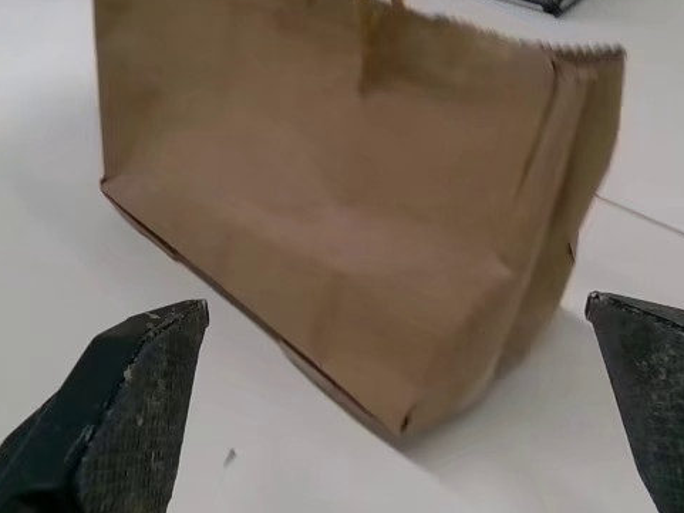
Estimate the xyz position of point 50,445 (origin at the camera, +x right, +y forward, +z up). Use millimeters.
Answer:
(-32, 60, -21)

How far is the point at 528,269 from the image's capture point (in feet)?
0.55

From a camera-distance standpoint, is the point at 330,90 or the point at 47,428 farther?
the point at 330,90

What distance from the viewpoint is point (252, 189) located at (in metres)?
0.23

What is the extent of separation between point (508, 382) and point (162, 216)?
0.570 ft

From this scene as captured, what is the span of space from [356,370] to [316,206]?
2.46 inches

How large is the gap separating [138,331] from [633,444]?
0.08 metres

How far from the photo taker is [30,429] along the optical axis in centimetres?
6.2

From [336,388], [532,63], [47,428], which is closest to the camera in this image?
[47,428]

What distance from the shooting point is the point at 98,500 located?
0.06 meters

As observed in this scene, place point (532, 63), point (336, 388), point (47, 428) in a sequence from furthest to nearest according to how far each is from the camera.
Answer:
1. point (336, 388)
2. point (532, 63)
3. point (47, 428)

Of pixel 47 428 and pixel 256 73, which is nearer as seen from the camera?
pixel 47 428

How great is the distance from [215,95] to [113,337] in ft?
0.58

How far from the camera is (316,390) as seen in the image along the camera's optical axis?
215 mm

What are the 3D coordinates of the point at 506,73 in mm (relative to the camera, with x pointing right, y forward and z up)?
(46, 155, 51)

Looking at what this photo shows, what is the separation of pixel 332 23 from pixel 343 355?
11.8 cm

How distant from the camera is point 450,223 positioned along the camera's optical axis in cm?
17.8

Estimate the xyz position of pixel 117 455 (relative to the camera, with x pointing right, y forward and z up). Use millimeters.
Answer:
(-27, 66, -24)

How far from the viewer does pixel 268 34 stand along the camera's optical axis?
211 mm

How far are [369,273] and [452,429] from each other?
6.5 cm

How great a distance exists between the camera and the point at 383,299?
0.19 m

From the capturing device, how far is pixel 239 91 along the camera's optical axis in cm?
22.6

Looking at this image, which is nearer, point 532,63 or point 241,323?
point 532,63
